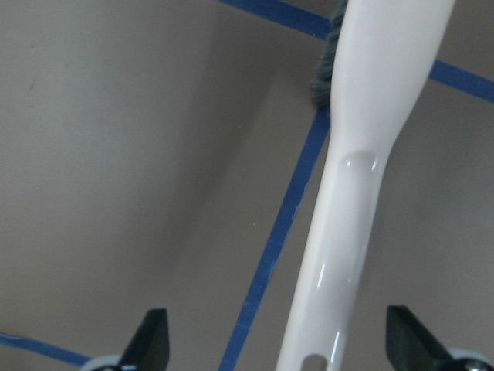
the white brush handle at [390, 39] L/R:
right
